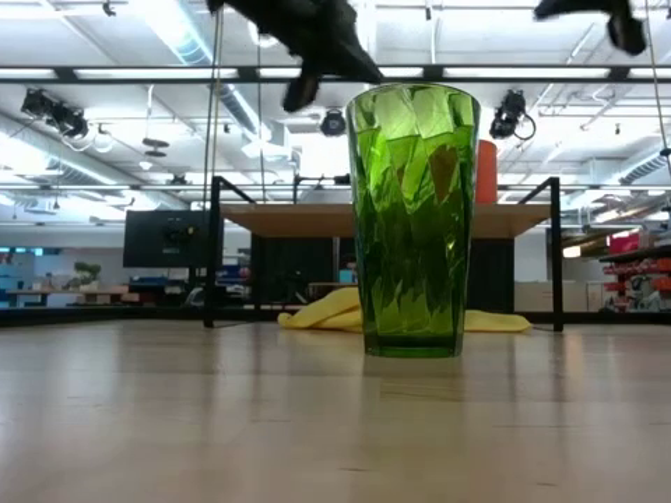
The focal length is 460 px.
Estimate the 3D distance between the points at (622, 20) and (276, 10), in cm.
38.0
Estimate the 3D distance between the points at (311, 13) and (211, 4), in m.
0.117
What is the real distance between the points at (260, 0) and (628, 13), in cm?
39.6
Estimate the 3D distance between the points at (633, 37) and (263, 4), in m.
0.400
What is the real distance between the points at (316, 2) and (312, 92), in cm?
10.5
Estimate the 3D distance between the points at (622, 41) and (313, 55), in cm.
35.4
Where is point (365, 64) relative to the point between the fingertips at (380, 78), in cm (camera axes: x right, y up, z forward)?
-1.7, 1.0, -1.4
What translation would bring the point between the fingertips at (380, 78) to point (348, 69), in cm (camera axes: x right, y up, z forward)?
-3.5, 0.7, -0.9
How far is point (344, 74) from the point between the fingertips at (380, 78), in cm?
4.1
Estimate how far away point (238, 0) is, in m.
0.502
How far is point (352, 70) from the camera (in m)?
0.502
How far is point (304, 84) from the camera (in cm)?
55.0
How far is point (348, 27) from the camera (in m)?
0.507
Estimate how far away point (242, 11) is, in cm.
51.2
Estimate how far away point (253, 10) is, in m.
0.502
